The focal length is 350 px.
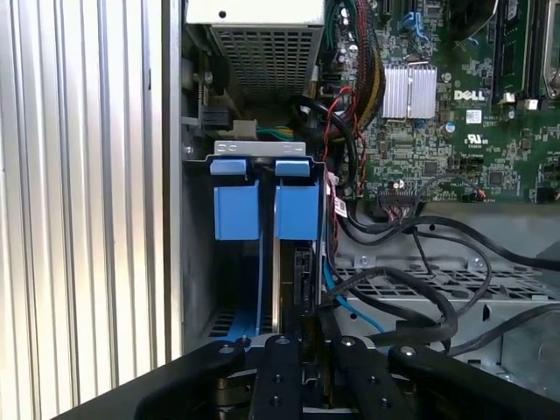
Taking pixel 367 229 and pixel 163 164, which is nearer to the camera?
pixel 163 164

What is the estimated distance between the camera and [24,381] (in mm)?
341

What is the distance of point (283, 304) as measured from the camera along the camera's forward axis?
18.1 cm

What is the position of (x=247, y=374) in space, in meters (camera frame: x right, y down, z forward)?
(-0.009, 0.045, 0.097)

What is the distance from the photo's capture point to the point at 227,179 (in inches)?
6.81

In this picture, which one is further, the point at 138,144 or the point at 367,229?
the point at 138,144

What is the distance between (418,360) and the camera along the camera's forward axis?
0.309 ft

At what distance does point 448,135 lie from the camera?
11.77 inches

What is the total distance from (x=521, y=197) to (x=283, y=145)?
0.254 meters

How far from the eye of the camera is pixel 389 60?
29.4 cm

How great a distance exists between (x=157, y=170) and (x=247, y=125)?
0.492ft

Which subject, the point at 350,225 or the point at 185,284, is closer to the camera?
the point at 185,284

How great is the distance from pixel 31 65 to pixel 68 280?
206 mm

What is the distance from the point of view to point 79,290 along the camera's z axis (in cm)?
33.7

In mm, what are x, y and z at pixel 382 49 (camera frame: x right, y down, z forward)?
(88, -141, 293)

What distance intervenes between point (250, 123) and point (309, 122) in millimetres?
83

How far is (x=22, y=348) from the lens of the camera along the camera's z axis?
33.9 cm

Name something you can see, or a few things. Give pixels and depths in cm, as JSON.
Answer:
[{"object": "disk", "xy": [297, 210], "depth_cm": 16.9}]
